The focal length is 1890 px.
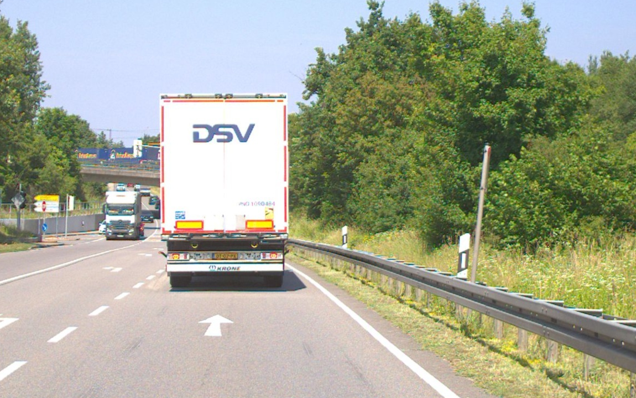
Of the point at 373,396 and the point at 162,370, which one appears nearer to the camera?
the point at 373,396

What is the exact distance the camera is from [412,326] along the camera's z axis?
25.7 meters

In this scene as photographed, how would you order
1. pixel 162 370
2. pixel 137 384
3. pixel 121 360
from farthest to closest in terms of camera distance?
pixel 121 360
pixel 162 370
pixel 137 384

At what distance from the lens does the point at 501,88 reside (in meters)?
54.5

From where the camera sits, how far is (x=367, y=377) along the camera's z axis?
57.8ft

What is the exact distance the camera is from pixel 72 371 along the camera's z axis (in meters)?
18.0

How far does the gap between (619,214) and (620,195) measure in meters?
0.67

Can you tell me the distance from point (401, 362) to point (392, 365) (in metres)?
0.39

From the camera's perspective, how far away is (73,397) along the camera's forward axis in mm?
15504

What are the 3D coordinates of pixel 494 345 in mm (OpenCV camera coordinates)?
(1972, 1628, 21204)

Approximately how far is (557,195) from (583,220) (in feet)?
2.59

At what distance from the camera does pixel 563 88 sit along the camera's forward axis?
2120 inches

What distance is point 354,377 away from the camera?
17.7 m

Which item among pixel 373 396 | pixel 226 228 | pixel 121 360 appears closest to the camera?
pixel 373 396

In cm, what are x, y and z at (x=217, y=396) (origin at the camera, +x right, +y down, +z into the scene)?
(-83, 162, 1560)

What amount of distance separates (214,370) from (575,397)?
446 centimetres

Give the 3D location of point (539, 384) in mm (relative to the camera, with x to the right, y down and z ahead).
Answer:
(1884, 1567, 16154)

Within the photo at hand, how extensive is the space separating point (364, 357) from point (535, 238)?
20.7 metres

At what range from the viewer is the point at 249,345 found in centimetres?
2171

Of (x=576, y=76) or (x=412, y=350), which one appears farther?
(x=576, y=76)

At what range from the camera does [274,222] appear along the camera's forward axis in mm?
37262

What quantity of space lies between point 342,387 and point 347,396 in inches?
26.9

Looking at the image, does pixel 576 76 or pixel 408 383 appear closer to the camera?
pixel 408 383
